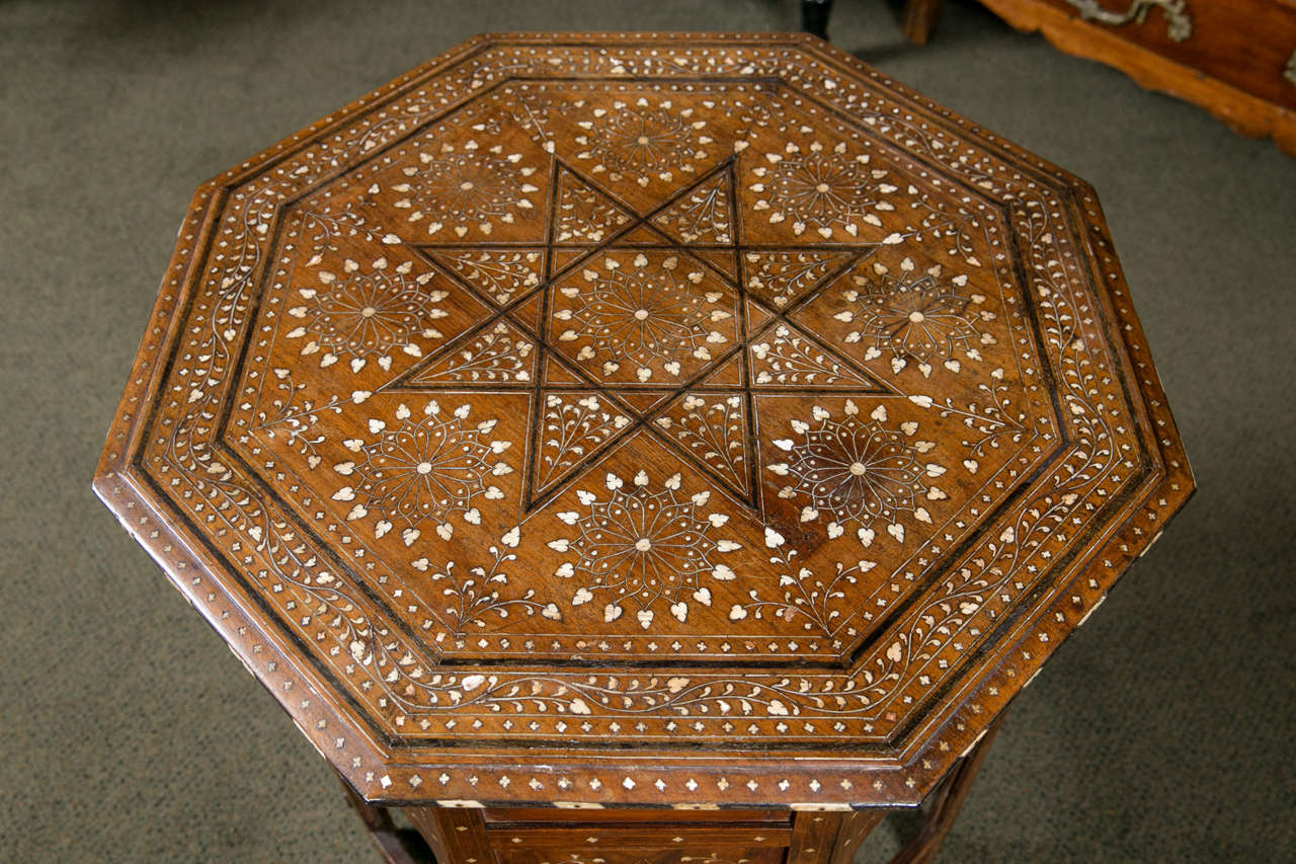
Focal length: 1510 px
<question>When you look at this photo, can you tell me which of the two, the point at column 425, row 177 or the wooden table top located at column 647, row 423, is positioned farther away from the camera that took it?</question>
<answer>the point at column 425, row 177</answer>
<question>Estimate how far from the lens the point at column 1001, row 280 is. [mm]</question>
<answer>927 millimeters</answer>
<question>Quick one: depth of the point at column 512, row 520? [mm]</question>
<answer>818 millimeters</answer>
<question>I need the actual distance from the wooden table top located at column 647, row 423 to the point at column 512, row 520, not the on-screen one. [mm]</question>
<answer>99 millimeters</answer>
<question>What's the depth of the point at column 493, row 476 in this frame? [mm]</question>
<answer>836 millimeters</answer>
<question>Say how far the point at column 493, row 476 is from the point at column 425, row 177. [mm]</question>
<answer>255 millimeters</answer>
